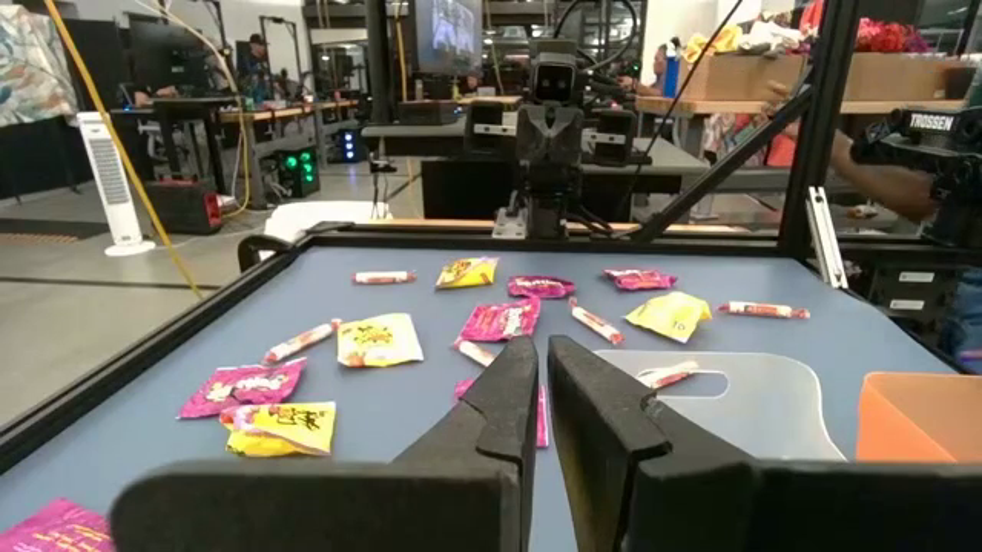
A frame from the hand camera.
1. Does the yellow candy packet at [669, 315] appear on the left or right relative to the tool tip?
right
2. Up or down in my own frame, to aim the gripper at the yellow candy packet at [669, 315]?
down
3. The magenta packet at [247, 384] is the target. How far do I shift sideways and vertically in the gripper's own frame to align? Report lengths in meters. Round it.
left: 0.21 and down: 0.16
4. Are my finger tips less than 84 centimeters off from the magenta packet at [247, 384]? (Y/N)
Y
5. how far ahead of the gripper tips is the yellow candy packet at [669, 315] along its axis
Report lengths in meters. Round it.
0.37
